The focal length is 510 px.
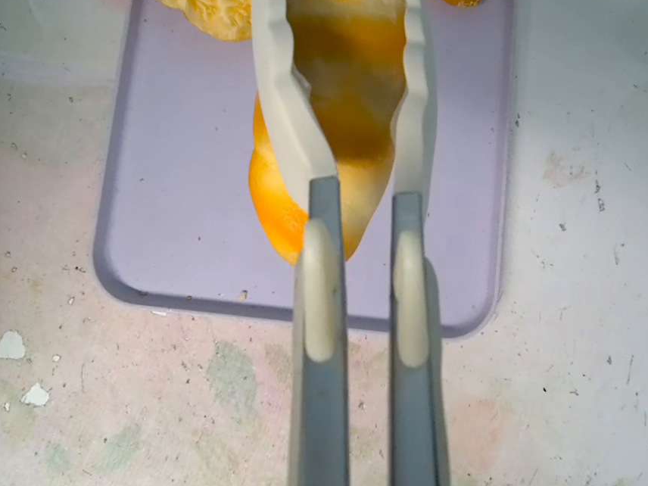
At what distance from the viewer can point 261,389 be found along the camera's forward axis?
1.124 ft

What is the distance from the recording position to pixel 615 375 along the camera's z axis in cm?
33.7

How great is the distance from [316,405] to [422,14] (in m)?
0.10

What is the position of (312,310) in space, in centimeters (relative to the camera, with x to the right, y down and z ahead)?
(-0.1, 1.1, 8.4)

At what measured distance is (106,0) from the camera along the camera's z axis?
382 mm

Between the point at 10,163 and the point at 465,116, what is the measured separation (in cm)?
31.8

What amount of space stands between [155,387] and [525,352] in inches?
9.80

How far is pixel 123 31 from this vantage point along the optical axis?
366mm

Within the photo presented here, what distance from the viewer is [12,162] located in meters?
0.37

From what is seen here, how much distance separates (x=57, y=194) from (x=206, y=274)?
115 mm

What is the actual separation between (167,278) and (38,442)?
12.7cm

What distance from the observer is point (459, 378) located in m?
0.34

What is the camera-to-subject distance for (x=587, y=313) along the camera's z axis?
0.34 m

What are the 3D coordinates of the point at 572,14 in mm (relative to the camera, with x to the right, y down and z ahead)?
(187, -160, 372)

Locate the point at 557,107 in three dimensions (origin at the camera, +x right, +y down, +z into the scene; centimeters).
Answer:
(17.2, -9.2, 36.3)

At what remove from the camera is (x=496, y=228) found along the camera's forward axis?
1.144 ft

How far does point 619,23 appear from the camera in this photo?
0.37 metres

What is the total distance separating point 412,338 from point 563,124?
13.19 inches
